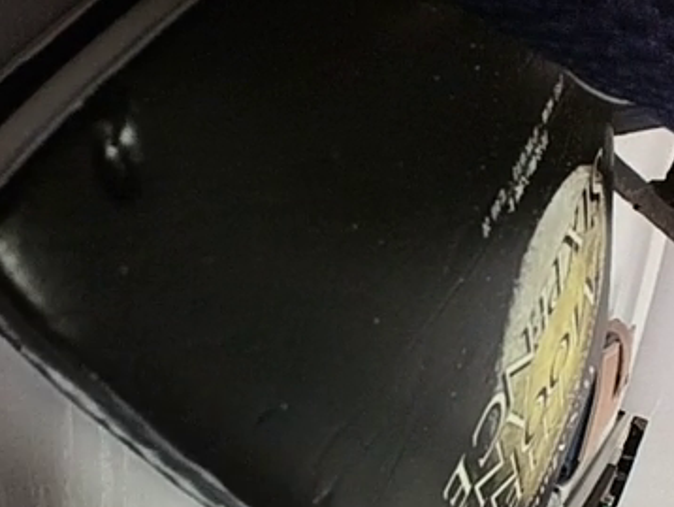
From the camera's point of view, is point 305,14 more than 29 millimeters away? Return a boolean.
True
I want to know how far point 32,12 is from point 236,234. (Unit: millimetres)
About 30 millimeters
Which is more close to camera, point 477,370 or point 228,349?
Point 228,349
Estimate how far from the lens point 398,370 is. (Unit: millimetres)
About 96 millimeters
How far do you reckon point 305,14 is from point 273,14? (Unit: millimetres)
About 5 millimeters
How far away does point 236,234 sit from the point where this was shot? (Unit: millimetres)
About 64 millimeters
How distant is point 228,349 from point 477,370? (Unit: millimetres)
About 68 millimeters
